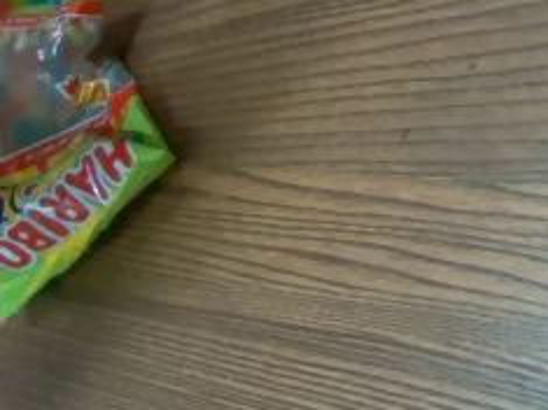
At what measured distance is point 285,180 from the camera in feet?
1.232

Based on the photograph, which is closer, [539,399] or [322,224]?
[539,399]

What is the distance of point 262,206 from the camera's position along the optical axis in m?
0.380

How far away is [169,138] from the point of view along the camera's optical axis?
0.427m

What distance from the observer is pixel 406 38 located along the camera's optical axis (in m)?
0.353

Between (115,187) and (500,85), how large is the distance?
200 millimetres

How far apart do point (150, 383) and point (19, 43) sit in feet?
0.623

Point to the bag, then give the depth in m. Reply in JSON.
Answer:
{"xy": [38, 126], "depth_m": 0.428}

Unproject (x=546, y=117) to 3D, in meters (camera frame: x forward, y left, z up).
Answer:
(0.304, -0.113, 0.037)

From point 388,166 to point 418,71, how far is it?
1.80 inches

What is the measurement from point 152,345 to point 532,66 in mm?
233

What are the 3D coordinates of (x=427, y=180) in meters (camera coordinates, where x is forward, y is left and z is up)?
(0.330, -0.068, 0.011)

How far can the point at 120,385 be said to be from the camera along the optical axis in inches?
16.09

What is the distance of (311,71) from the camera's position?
381 millimetres

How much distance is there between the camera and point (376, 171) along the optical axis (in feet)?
1.136

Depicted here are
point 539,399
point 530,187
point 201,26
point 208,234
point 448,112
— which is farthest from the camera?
point 201,26

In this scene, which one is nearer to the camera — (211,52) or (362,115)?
(362,115)

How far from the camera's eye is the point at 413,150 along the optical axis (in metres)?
0.338
